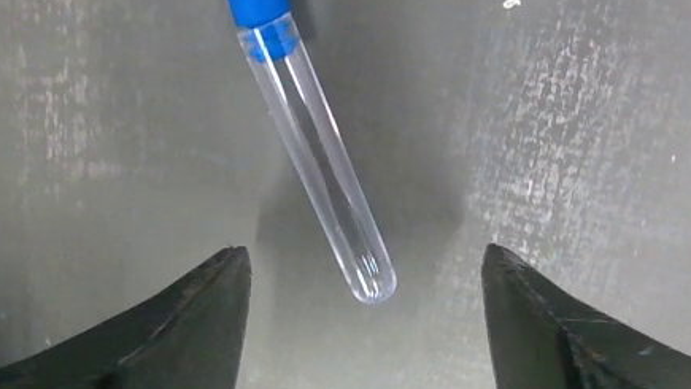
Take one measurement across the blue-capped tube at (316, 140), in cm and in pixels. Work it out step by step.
True size ≈ 1.3 cm
Edges: (288, 152), (338, 132)
Size in the image = √((338 − 288)² + (152 − 132)²) = 54 px
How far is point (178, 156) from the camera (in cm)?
15.3
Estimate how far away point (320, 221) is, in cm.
16.1
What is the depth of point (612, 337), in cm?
8.9
